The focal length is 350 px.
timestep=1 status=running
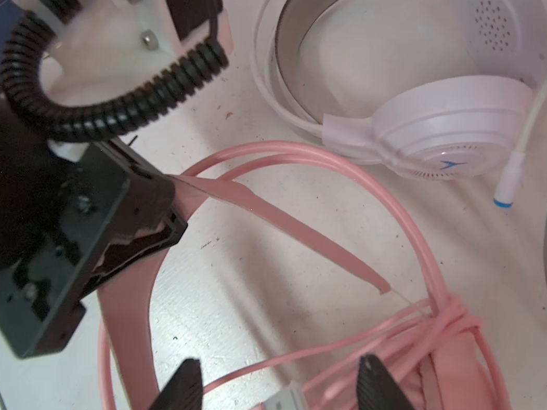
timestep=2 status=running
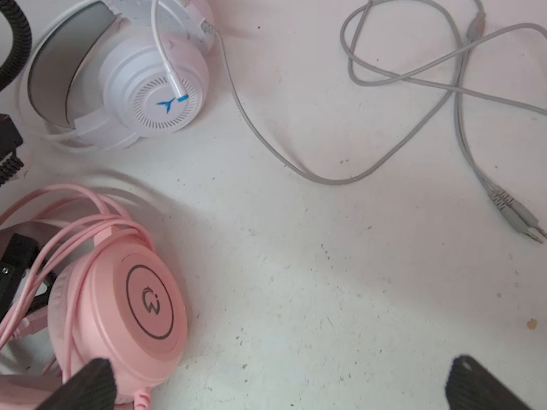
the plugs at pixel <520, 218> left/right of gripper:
right
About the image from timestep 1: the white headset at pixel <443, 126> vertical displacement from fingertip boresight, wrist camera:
up: 0.023 m
